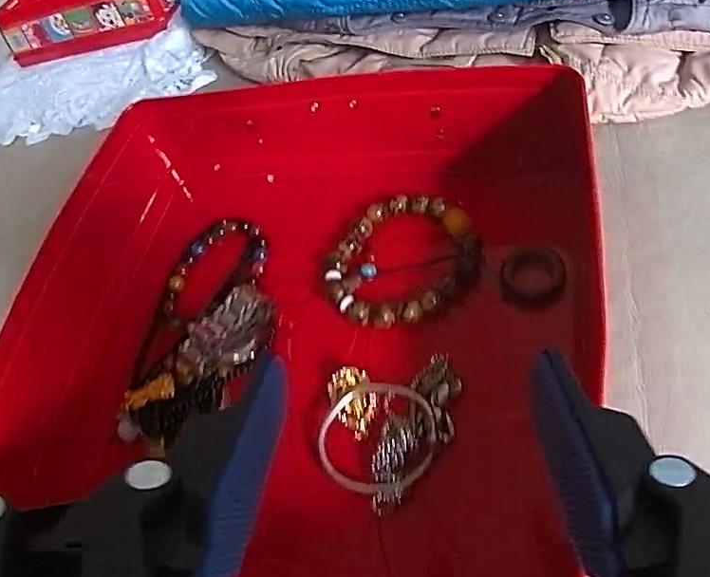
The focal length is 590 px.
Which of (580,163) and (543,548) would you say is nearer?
(543,548)

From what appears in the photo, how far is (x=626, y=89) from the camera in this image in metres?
0.27

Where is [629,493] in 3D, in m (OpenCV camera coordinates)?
(0.038, 0.030, 0.073)

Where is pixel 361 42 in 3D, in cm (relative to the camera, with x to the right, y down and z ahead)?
(0.2, -15.3, 34.3)

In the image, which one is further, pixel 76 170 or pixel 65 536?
pixel 76 170

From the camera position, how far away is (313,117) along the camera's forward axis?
0.957ft

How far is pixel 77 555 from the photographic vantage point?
0.07 metres

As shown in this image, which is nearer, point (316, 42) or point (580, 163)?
point (580, 163)

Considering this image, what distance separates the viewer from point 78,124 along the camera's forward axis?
433mm

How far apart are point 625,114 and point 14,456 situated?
35.2 centimetres

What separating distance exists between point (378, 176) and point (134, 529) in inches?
10.38

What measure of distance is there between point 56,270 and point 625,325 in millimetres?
266

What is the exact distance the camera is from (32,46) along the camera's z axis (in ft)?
1.60

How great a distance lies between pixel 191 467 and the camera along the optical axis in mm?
86

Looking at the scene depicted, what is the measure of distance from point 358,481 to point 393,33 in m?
0.26

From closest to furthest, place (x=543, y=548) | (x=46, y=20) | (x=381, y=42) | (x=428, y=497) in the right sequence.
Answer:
(x=543, y=548)
(x=428, y=497)
(x=381, y=42)
(x=46, y=20)

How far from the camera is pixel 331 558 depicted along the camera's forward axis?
8.38 inches

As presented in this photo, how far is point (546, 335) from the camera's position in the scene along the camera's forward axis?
0.775 ft

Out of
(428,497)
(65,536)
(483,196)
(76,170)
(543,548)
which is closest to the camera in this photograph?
(65,536)

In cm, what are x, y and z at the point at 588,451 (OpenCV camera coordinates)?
(3.5, 2.6, 8.3)

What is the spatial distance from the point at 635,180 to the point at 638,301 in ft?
0.23

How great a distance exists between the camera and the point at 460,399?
234 mm

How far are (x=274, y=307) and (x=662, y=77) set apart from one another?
9.32 inches
